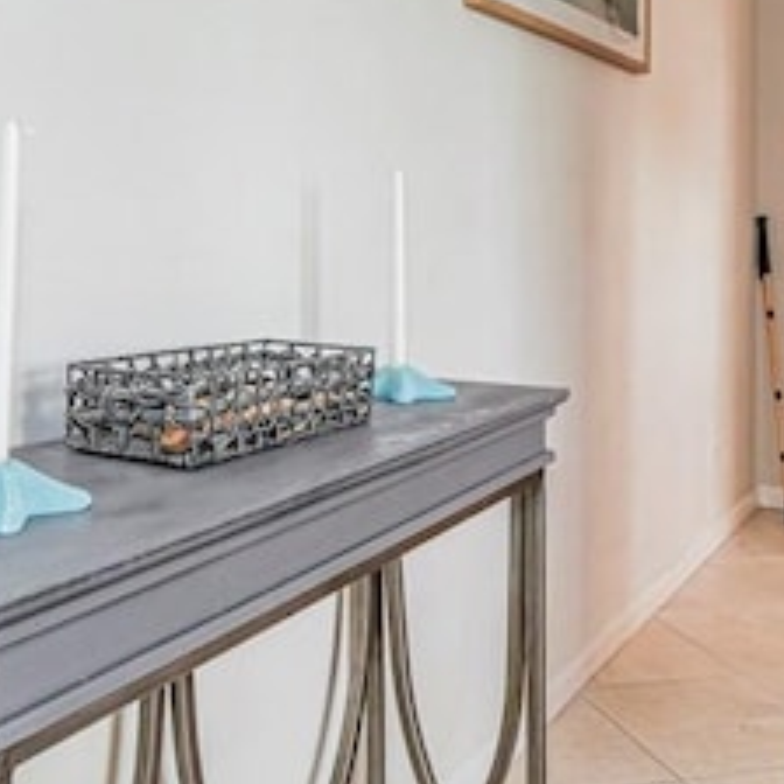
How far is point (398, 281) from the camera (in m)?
1.492
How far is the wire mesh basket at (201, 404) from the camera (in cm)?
114.7
